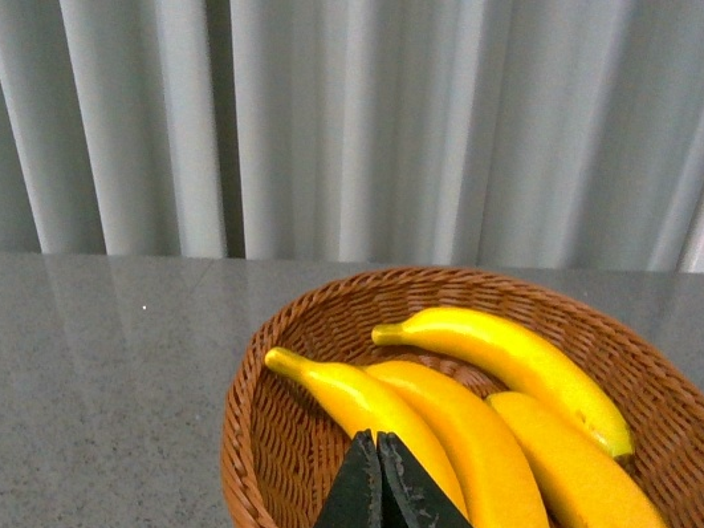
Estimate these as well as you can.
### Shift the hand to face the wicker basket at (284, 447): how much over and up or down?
2.6 cm left / 14.5 cm down

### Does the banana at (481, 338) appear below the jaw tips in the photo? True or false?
false

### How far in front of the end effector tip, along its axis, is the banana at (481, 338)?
25.4 cm

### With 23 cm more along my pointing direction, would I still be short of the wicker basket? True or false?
false

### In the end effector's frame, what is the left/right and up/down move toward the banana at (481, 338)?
11.4 cm right / 13.3 cm down

